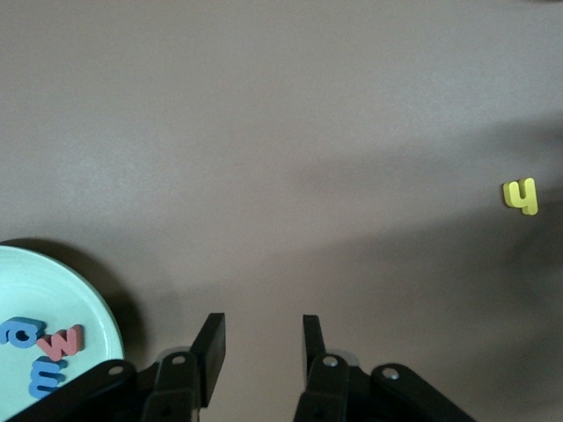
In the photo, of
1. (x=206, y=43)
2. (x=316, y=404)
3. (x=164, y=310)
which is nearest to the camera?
(x=316, y=404)

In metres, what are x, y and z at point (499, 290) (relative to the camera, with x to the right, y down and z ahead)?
(0.203, 0.072, 0.319)

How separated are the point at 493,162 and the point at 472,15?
126mm

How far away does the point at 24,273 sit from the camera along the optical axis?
29.5 centimetres

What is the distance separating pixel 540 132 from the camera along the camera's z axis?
11.87 inches

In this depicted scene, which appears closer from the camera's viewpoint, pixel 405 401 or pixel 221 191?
pixel 405 401

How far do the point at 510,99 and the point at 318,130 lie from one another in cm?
17.2

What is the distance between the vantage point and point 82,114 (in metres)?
0.284

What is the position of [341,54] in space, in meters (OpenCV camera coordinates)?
(0.049, -0.135, 0.286)

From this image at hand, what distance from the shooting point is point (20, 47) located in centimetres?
27.6

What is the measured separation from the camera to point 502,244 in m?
0.313

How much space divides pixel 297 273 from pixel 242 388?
0.402ft

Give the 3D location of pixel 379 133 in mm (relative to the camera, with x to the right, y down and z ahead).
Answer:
(83, -71, 296)

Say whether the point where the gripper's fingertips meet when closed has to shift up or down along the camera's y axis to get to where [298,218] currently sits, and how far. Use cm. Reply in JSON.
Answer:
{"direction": "up", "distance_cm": 5.9}

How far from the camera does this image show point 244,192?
0.298m

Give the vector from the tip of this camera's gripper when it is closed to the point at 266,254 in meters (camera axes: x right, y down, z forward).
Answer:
(-0.006, -0.027, 0.141)

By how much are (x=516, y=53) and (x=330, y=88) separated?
6.49 inches

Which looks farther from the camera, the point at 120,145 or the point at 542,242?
the point at 542,242

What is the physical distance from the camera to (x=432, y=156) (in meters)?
0.300

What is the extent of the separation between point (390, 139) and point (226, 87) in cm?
14.7

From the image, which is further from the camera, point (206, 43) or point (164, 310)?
point (164, 310)

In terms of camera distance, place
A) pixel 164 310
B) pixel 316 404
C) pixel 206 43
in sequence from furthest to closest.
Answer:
pixel 164 310 > pixel 206 43 > pixel 316 404

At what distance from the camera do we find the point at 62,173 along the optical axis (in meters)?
0.290

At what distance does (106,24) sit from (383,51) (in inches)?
9.07

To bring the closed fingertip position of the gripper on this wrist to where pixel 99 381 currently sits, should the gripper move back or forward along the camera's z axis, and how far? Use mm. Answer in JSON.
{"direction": "back", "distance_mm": 58}

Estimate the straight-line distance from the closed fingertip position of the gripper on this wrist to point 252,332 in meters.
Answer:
0.158

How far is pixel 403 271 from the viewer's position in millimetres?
313
